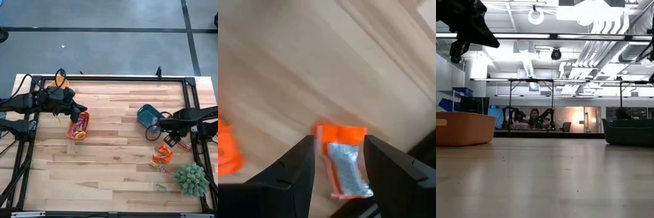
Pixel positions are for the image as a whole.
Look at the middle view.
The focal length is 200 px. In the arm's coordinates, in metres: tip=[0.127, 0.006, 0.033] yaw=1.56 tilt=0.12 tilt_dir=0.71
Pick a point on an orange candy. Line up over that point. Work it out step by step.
Orange candy: at (342, 160)
Where the gripper would land: (332, 107)
Error right in the image ≈ 0.005 m
Error up in the image ≈ -0.033 m
Image right, in the arm's axes = (cos(yaw), sin(yaw)) = (cos(1.56), sin(1.56)) = (0.011, 1.000)
Image up, in the arm's axes = (-sin(yaw), cos(yaw)) = (-1.000, 0.011)
Move = error right × image right + error up × image up = 0.005 × (0.011, 1.000) + (-0.033) × (-1.000, 0.011) = (0.033, 0.005) m
New position = tip + move = (0.127, 0.006) + (0.033, 0.005) = (0.160, 0.011) m
Length of the move = √(0.033² + 0.005²) = 0.033 m
Lined up already (within 0.02 m)? 0.033 ≥ 0.02, so no
